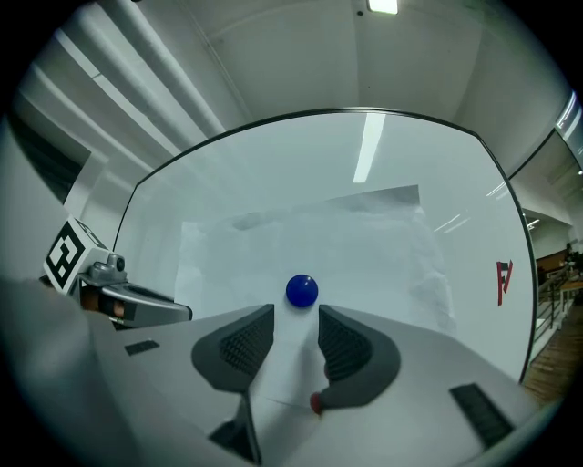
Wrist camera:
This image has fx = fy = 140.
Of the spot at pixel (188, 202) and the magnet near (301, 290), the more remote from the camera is the spot at pixel (188, 202).
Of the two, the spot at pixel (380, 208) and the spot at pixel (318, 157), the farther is the spot at pixel (318, 157).
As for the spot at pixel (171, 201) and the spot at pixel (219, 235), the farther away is the spot at pixel (171, 201).
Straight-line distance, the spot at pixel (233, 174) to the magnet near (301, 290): 20 centimetres.
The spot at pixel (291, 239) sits 14 centimetres from the camera.
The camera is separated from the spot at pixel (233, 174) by 20 centimetres.
